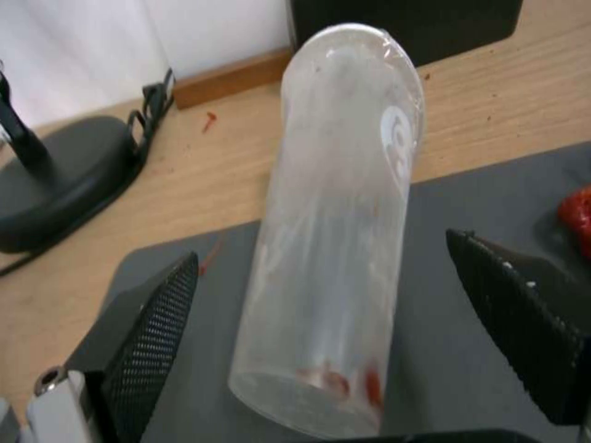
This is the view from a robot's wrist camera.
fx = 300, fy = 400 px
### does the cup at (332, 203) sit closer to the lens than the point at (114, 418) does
no

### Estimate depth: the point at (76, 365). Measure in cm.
7.0 centimetres

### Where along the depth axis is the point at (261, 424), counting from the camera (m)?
0.151 metres

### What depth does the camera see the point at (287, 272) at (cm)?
12.4 centimetres

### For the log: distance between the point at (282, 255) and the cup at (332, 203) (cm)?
2.7 centimetres

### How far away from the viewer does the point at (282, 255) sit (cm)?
12.9 centimetres

